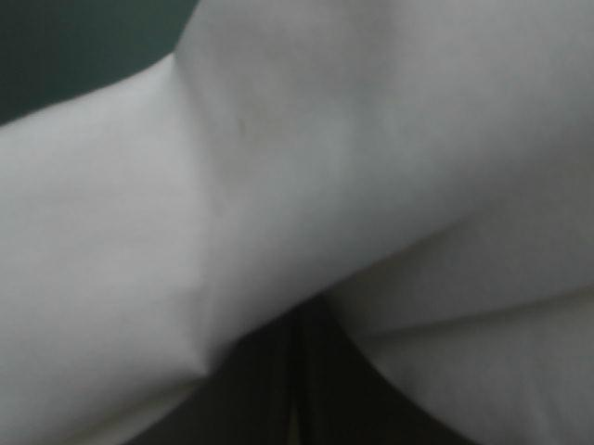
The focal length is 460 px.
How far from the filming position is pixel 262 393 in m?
0.07

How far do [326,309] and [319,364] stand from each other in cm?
2.3

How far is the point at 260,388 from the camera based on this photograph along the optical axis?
0.07m

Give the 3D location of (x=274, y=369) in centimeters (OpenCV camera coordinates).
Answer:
(-0.3, 2.9, 7.9)

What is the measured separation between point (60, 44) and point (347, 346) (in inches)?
4.27

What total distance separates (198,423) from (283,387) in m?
0.02

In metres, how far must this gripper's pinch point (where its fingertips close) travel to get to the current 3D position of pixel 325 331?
0.03

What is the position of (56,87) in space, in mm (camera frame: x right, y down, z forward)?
(-64, -30, 125)

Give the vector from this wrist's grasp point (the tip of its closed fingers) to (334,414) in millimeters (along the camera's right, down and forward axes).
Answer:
(4, -1, -55)

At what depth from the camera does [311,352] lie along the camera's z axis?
3.34 inches

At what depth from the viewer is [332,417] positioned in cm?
6.4

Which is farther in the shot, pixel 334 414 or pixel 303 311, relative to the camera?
pixel 303 311

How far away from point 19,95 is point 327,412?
114 mm

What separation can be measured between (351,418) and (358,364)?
0.02 metres

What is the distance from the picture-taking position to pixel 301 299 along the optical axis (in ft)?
0.35

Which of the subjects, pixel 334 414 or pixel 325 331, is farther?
pixel 325 331

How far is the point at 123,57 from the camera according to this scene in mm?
128

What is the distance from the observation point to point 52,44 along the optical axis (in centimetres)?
12.5

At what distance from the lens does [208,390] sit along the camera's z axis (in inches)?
2.84

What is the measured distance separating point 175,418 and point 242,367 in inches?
0.67

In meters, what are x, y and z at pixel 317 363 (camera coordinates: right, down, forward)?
(0.004, 0.029, 0.081)

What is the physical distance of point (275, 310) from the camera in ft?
0.33
